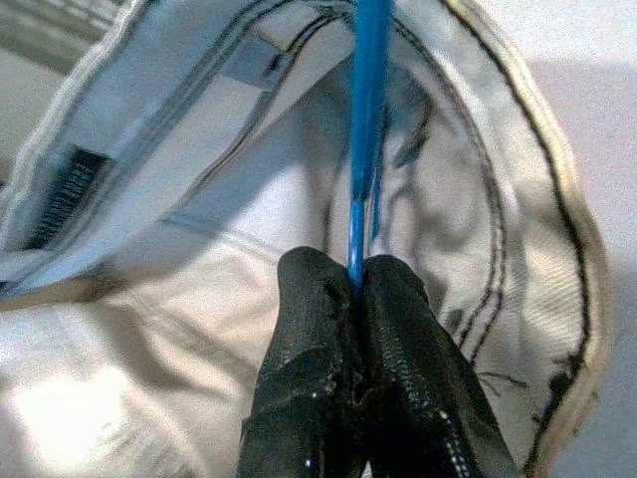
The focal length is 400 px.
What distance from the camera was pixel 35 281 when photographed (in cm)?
18.2

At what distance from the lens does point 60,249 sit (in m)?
0.172

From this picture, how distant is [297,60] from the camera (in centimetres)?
13.5

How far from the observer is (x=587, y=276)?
83 mm

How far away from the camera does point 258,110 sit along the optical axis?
0.496 feet

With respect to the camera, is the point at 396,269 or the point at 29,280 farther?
the point at 29,280

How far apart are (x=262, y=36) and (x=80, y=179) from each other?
8.2 centimetres

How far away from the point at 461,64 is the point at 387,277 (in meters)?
0.052

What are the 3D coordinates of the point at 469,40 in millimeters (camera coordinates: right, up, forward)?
(34, 43, 89)

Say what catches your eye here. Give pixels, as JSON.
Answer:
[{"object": "blue hanger", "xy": [365, 129]}]

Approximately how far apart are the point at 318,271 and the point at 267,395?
27 mm

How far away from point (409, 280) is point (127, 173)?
0.118 metres

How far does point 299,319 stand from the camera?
0.068 metres

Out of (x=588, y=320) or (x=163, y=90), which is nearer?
(x=588, y=320)

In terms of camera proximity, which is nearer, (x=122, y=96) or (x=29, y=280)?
(x=122, y=96)

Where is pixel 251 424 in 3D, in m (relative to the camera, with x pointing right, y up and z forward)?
(-0.010, -0.028, 0.059)

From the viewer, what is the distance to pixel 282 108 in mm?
155

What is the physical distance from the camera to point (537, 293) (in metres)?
0.091
